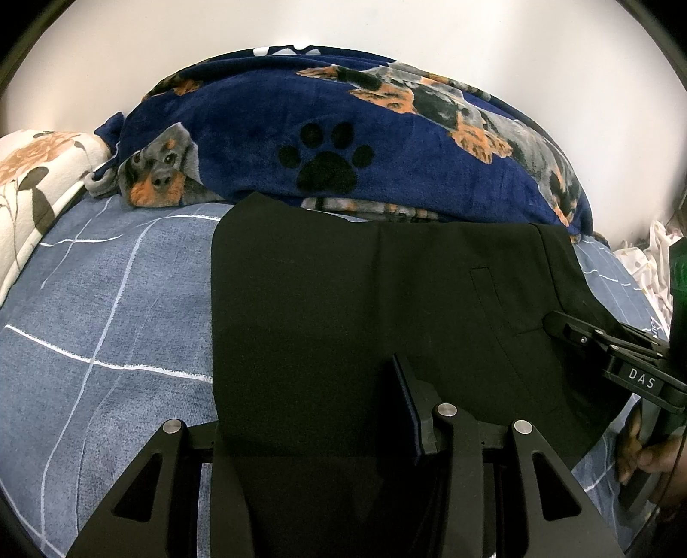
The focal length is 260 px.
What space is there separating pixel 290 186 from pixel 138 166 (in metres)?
0.161

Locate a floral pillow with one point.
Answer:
(34,172)

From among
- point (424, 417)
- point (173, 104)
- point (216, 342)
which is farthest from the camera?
point (173, 104)

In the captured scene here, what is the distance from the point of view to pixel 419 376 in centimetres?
12.4

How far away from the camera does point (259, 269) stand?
0.128 meters

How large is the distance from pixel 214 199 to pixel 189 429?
190mm

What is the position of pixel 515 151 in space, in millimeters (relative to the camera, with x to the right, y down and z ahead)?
(193, -155, 219)

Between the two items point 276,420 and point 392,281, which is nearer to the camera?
point 276,420

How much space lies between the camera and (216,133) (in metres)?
0.174

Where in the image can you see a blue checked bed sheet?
[107,301]

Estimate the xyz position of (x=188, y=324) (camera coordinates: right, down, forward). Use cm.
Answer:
(-8.7, 2.0, 12.5)

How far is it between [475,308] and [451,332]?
28 mm

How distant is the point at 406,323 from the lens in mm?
140

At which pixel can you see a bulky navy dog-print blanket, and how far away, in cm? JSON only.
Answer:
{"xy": [344, 129], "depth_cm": 19.1}

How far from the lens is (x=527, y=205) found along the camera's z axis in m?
0.239

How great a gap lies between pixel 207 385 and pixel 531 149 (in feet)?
1.250

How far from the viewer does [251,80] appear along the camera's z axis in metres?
0.185

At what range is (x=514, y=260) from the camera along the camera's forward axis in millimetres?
171

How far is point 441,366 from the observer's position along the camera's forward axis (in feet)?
0.424

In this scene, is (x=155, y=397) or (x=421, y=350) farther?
(x=421, y=350)
